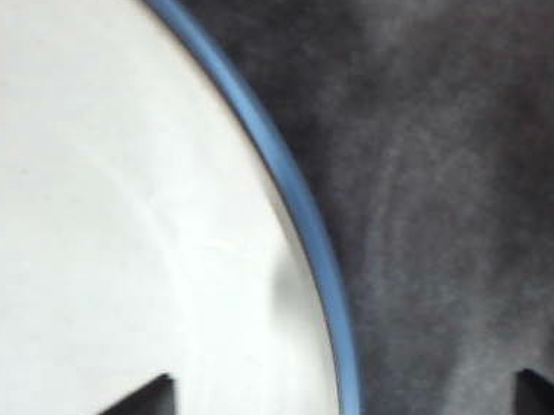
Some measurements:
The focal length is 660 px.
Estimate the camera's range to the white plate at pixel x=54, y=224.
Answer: 15.7 cm
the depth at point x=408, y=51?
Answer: 12.1 cm
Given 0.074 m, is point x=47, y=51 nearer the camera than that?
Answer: no
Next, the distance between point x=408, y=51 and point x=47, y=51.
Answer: 7.0 cm
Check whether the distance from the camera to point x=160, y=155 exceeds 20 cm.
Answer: no
